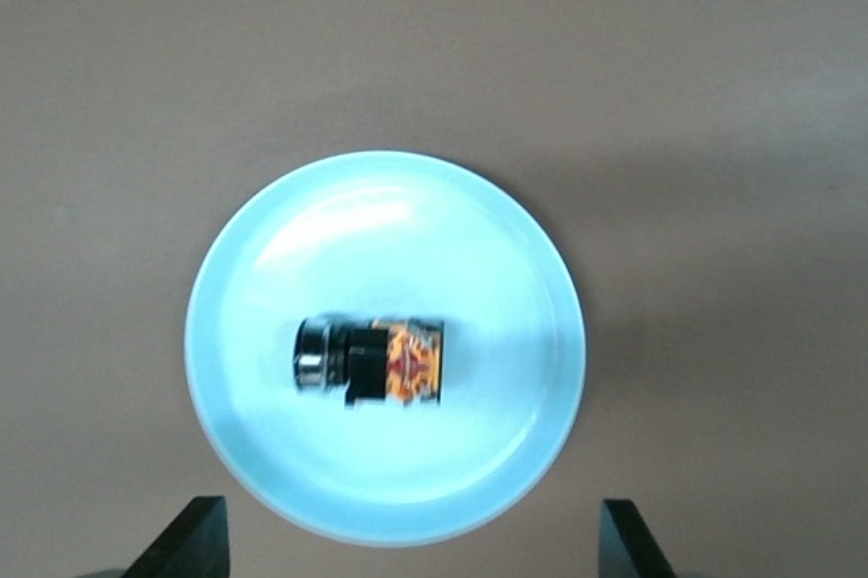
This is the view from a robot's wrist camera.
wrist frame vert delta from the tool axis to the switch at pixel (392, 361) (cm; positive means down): -2.2
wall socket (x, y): Not in view.
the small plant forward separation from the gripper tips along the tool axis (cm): Not visible.
